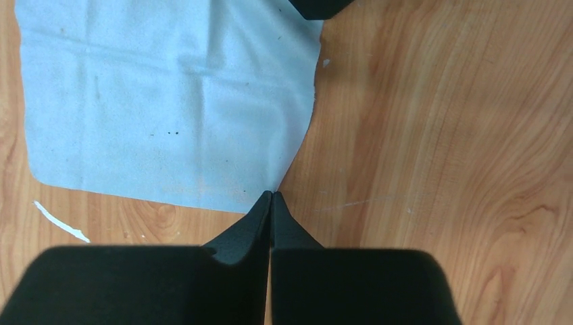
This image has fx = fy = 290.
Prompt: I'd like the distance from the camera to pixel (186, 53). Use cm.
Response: Close to 13.3 centimeters.

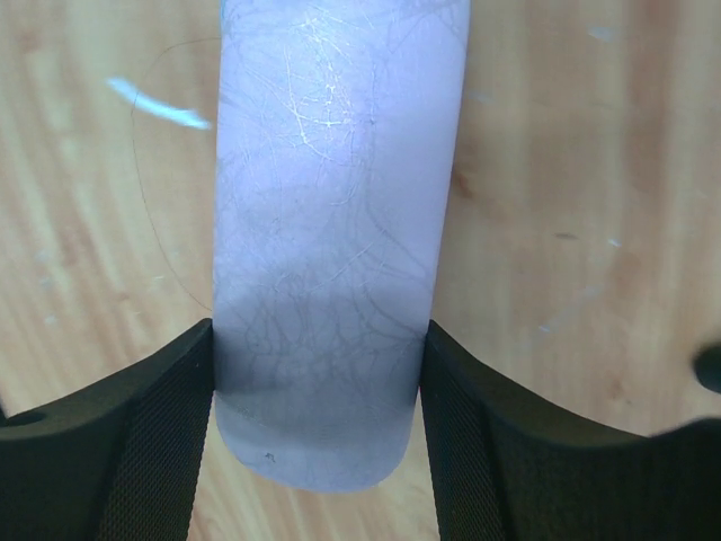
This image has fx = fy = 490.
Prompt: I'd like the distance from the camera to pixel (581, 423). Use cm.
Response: Close to 7.7 centimeters.

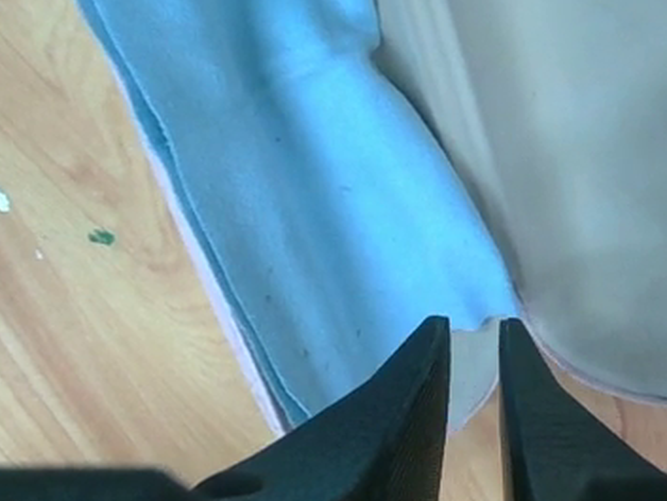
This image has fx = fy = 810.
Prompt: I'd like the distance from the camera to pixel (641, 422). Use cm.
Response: Close to 20.0 centimeters.

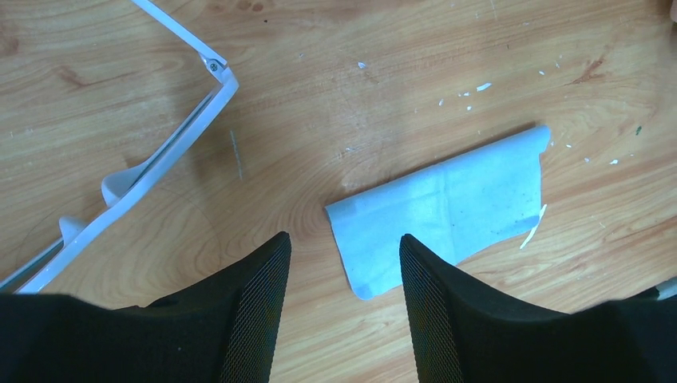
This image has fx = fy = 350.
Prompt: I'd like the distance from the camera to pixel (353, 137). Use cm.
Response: Close to 17.1 centimeters.

